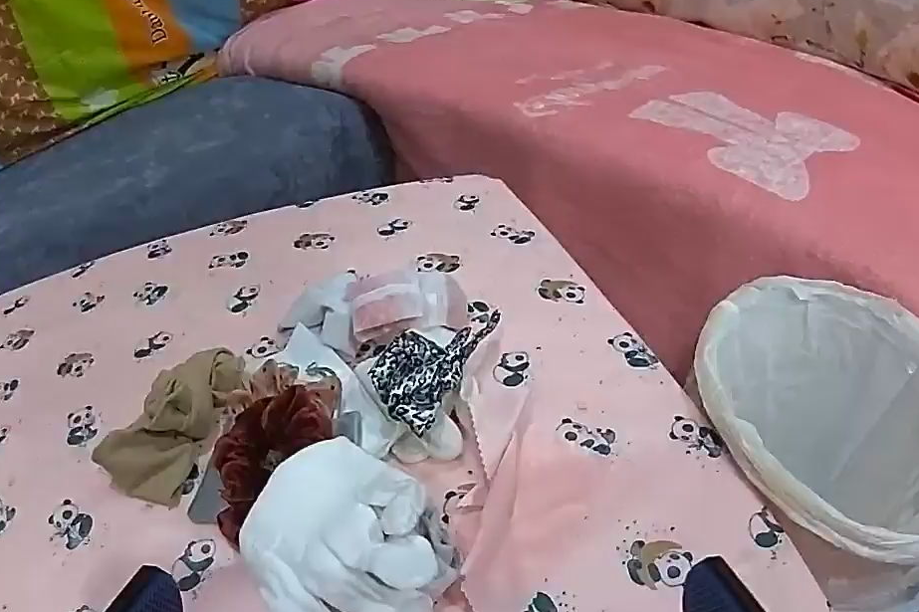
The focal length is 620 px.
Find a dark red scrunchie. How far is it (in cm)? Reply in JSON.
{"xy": [283, 423], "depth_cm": 30.4}
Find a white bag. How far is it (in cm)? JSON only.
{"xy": [875, 445], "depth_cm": 43.2}
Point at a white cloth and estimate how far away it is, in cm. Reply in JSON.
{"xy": [328, 544], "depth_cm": 24.1}
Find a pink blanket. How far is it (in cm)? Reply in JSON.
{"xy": [693, 162], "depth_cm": 50.3}
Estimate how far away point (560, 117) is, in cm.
58.4
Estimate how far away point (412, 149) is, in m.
0.77
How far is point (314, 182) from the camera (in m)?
0.81
